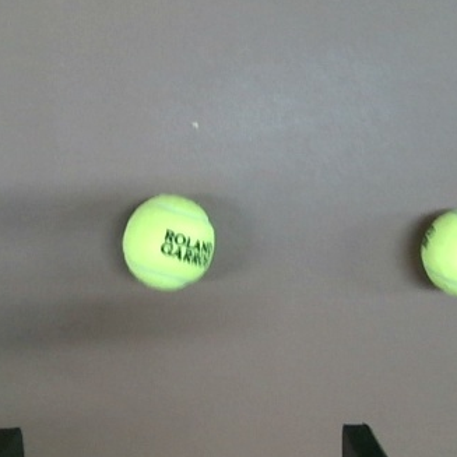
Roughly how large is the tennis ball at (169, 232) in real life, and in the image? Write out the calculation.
Physical size ≈ 6.7 cm
Endpoints: (169, 196), (169, 289)
Size in the image = 289 − 196 = 93 px
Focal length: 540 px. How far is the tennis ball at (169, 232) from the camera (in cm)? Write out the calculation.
Distance = focal length × physical size / size in the image = 540 × 6.7 / 93 = 38.9 cm
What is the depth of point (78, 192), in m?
0.42
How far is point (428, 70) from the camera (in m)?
0.42
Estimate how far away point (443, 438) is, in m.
0.47
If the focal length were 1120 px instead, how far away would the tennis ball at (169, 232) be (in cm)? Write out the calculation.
Distance = focal length × physical size / size in the image = 1120 × 6.7 / 93 = 80.7 cm
